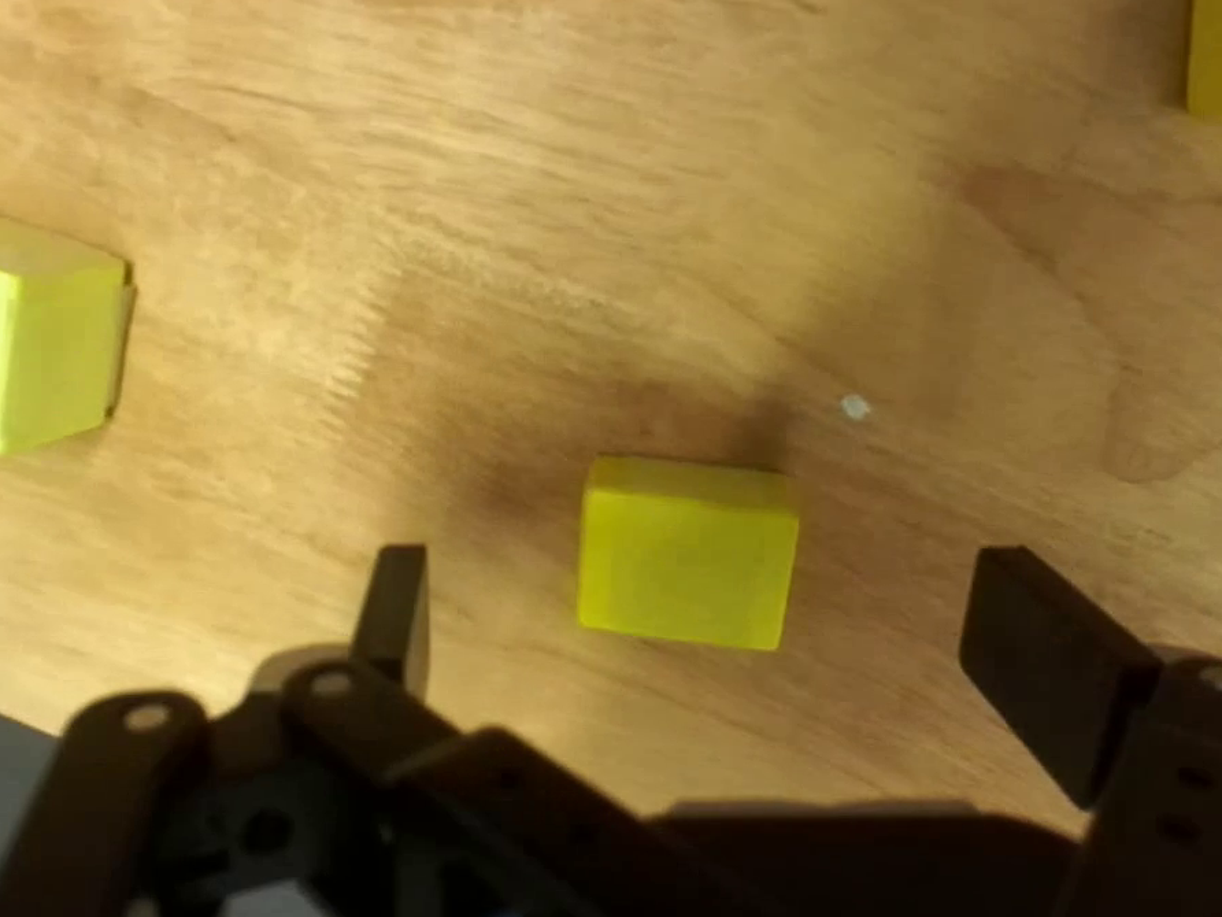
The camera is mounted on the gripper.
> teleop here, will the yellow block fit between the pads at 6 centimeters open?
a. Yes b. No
a
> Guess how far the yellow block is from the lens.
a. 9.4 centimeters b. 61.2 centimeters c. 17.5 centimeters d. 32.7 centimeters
c
